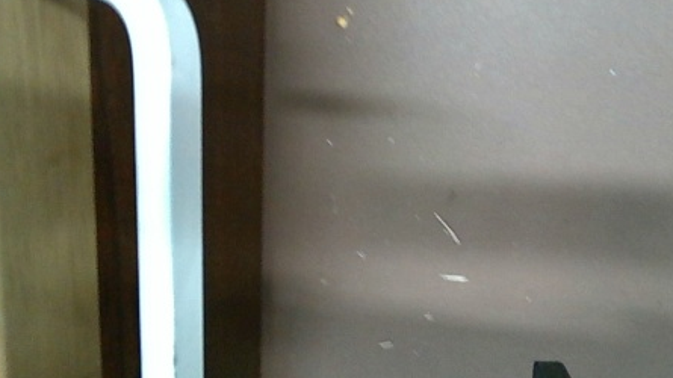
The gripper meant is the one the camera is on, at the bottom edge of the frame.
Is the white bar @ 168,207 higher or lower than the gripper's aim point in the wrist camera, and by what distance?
In the tool frame, the up-or-down offset from the tool line to the white bar @ 168,207 is 5.6 centimetres up.
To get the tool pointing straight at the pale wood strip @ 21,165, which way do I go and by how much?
Aiming the tool tip at the pale wood strip @ 21,165 without moving forward requires 6.9 centimetres to the left and 6.3 centimetres up.
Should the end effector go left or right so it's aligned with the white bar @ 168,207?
The side of the gripper that the white bar @ 168,207 is on is the left.
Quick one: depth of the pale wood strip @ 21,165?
In this image, the depth of the pale wood strip @ 21,165 is roughly 12.2 centimetres.
